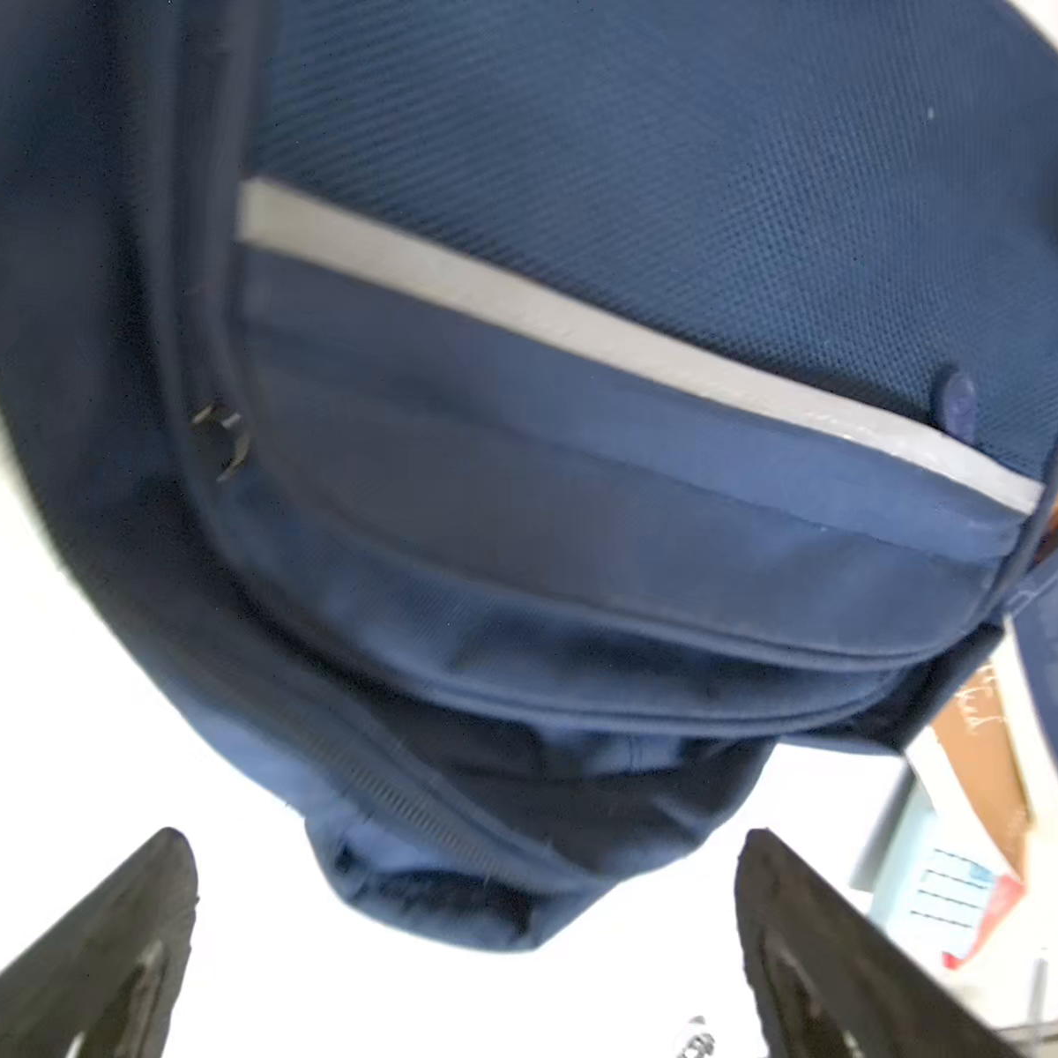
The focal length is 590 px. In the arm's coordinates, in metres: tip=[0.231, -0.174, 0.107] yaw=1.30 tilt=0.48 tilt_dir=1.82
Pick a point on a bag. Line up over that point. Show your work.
Bag: at (537, 350)
Going straight down, the gripper lands at: (379, 719)
Error right in the image ≈ 0.033 m
Error up in the image ≈ 0.077 m
Image right, in the arm's axes = (cos(yaw), sin(yaw)) = (cos(1.30), sin(1.30)) = (0.267, 0.964)
Image up, in the arm's axes = (-sin(yaw), cos(yaw)) = (-0.964, 0.267)
Move = error right * image right + error up * image up = 0.033 * (0.267, 0.964) + 0.077 * (-0.964, 0.267) = (-0.065, 0.052) m
Goal = tip + move = (0.231, -0.174) + (-0.065, 0.052) = (0.166, -0.122) m
Length of the move = sqrt((-0.065)^2 + 0.052^2) = 0.083 m
Lined up to begin with (within 0.02 m)? 0.083 >= 0.02, so no
